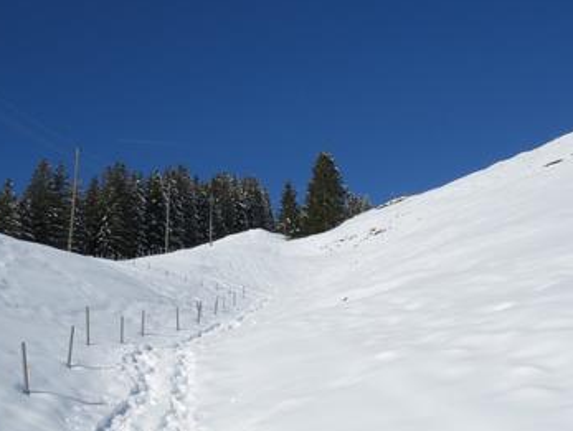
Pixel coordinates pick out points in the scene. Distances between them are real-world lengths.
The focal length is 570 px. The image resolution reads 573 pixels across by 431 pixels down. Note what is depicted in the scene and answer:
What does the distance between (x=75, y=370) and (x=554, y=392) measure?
1146 cm

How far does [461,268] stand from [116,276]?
17194 mm

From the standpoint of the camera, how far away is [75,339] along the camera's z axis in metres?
17.9

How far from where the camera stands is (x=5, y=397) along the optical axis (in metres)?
10.7

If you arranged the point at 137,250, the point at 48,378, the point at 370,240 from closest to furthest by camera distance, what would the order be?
the point at 48,378 < the point at 370,240 < the point at 137,250

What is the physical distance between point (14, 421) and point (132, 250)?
5872cm

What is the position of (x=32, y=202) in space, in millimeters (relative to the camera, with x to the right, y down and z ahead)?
(-29041, -1422, 61557)

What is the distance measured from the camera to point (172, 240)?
7472 cm

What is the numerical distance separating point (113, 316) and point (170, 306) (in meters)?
4.88

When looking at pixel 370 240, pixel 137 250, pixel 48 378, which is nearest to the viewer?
pixel 48 378

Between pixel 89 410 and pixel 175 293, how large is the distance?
19.4m

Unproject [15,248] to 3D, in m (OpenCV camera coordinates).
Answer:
(-11.97, 1.49, 23.77)

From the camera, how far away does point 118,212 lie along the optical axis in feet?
209

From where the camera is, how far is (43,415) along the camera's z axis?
10628 millimetres

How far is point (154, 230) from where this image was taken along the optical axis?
234 feet

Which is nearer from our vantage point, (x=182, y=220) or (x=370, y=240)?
(x=370, y=240)

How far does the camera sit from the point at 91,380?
13.9 m

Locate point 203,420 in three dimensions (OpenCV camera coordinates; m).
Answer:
(-1.60, 3.90, 10.72)

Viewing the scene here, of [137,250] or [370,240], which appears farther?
[137,250]

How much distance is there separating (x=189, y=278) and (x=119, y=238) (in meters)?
30.4

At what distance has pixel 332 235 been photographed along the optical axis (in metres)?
58.6

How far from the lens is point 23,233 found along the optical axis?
192 ft
